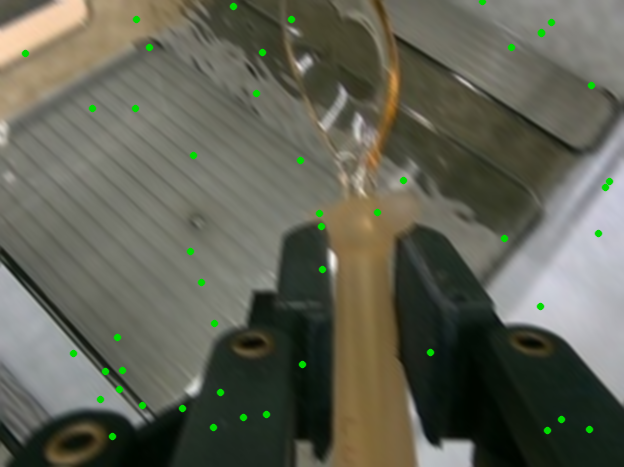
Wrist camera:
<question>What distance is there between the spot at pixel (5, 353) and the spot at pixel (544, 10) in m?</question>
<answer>Close to 0.368m.</answer>
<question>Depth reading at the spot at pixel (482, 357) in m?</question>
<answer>Close to 0.073m.</answer>
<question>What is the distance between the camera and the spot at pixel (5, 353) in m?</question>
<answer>Roughly 0.224m.</answer>
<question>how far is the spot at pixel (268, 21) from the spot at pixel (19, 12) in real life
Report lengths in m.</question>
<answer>About 0.133m apart.</answer>
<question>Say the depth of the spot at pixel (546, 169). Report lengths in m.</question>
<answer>0.220m or so.</answer>
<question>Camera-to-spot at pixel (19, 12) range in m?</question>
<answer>Around 0.260m.</answer>
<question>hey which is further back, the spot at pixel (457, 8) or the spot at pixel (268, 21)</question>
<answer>That would be the spot at pixel (457, 8).</answer>
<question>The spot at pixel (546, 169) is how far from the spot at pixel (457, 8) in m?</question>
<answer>About 0.201m apart.</answer>
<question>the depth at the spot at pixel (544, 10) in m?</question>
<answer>Somewhere near 0.326m.</answer>
